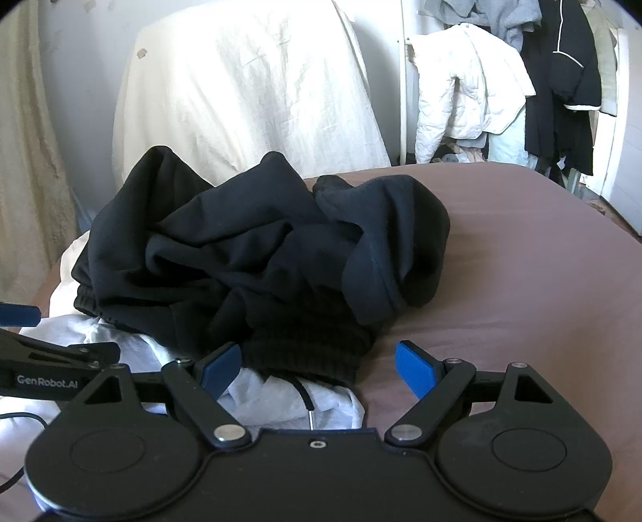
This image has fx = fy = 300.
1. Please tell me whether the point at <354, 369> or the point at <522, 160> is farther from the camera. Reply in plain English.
The point at <522, 160>.
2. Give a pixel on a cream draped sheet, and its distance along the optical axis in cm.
<240, 92>, 74.3 centimetres
